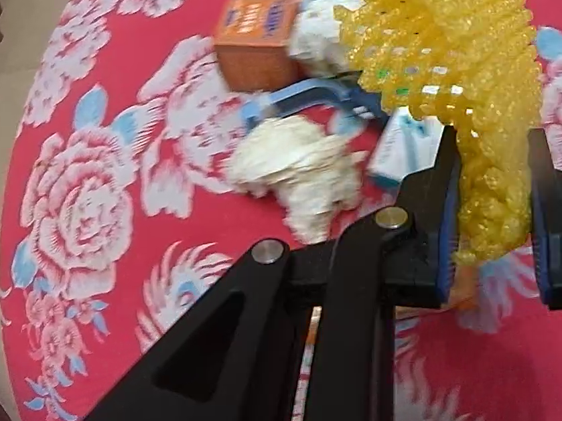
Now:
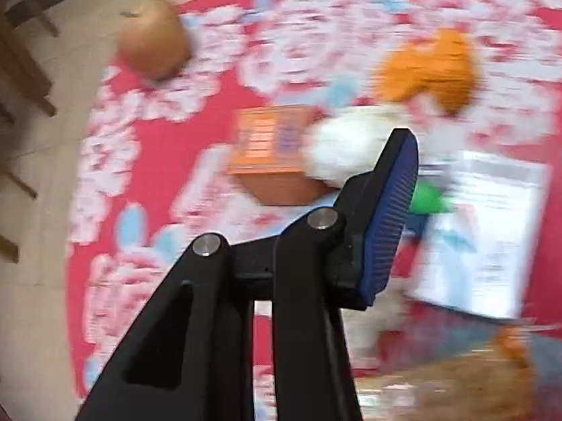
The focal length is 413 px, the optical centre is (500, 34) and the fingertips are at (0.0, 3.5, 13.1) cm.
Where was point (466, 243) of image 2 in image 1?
[422, 129]
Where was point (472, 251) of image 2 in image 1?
[426, 135]
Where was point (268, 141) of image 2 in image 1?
[253, 20]
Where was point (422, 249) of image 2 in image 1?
[385, 129]
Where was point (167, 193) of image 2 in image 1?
[133, 78]
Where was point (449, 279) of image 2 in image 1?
[408, 156]
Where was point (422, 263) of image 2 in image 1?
[384, 141]
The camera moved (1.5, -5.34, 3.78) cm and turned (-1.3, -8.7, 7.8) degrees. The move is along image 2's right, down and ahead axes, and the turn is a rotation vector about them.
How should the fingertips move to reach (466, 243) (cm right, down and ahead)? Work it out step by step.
In image 1: (422, 129)
Lens distortion: too large to triangulate
Depth ≈ 18.3 cm
Right of the camera ≈ -1.6 cm
Down from the camera ≈ 10.2 cm
From the fingertips = (right, down, depth) − fingertips = (-1.6, 10.2, 18.3) − (0.0, 3.5, 13.1) = (-1.6, 6.7, 5.2) cm
Is that point where the fingertips would close? no
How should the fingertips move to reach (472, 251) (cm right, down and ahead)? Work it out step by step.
In image 1: (426, 135)
Lens distortion: too large to triangulate
Depth ≈ 18.0 cm
Right of the camera ≈ -1.3 cm
Down from the camera ≈ 10.5 cm
From the fingertips = (right, down, depth) − fingertips = (-1.3, 10.5, 18.0) − (0.0, 3.5, 13.1) = (-1.3, 7.0, 4.9) cm
Is that point where the fingertips would close? no
